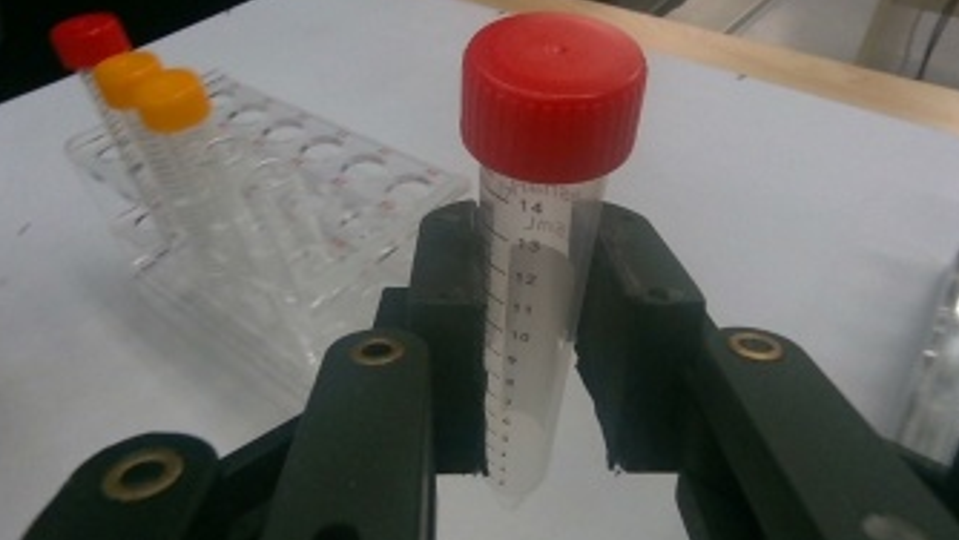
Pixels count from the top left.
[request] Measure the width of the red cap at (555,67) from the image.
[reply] Approximately 0.7 inches.
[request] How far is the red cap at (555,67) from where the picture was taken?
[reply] Approximately 2.4 inches.
